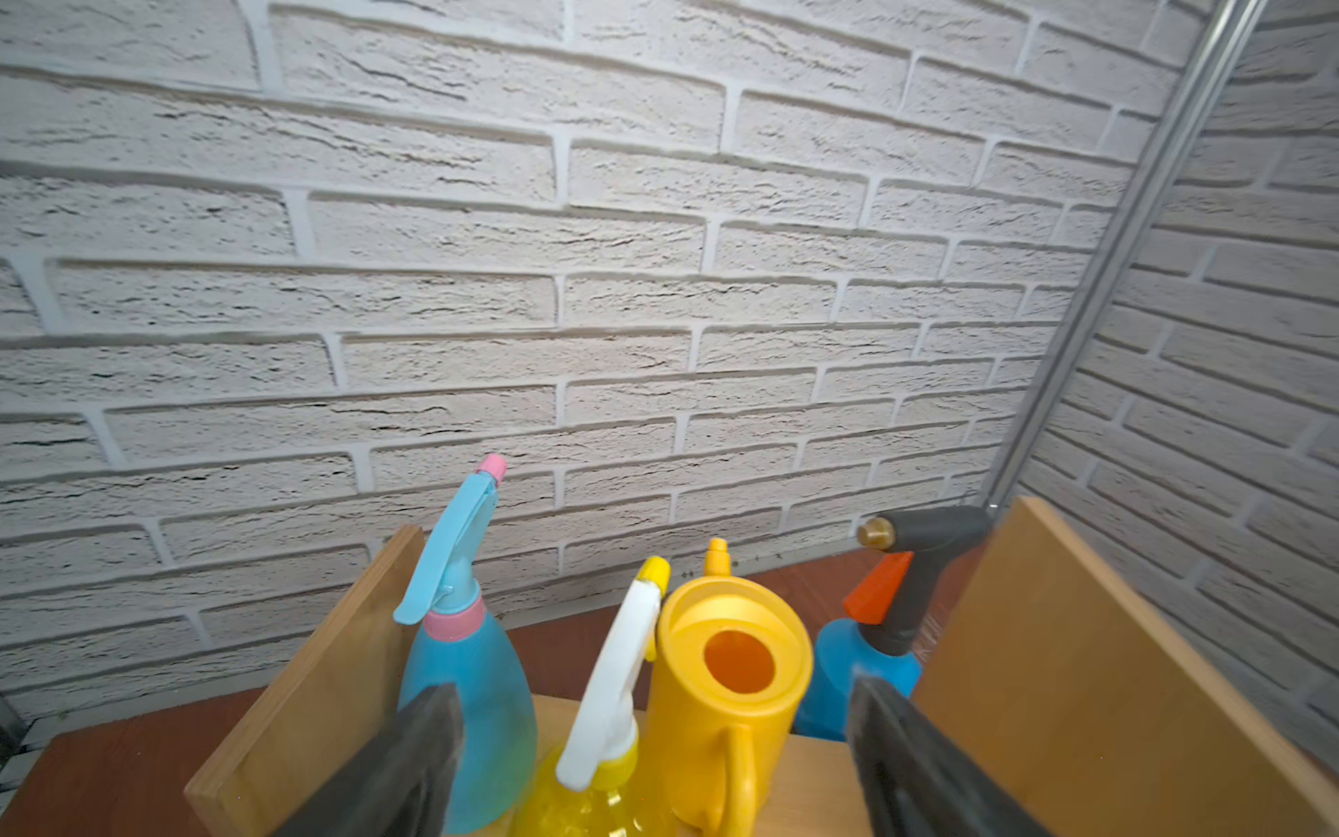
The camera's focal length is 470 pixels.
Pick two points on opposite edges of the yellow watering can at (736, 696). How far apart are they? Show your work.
True span: about 7.9 cm
Endpoints: (654, 666), (792, 717)
Span in the image = sqrt((792 - 654)^2 + (717 - 666)^2) = 147 px
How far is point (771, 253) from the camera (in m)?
0.448
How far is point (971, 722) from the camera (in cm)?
26.4
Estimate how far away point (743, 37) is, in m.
0.354
